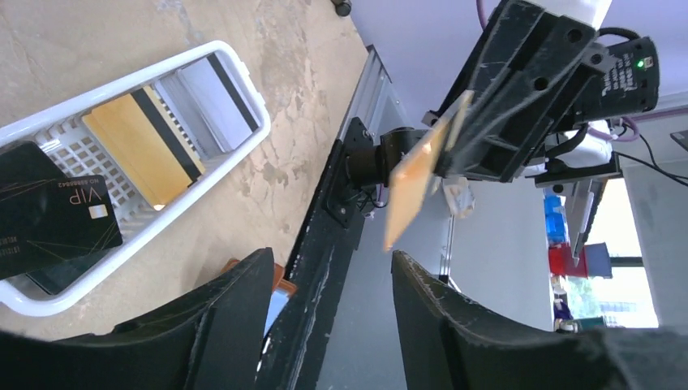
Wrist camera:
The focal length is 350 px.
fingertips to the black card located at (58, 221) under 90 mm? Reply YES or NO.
NO
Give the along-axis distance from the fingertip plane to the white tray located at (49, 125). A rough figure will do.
Roughly 10 cm.
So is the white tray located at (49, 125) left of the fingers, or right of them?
Pretty sure it's left.
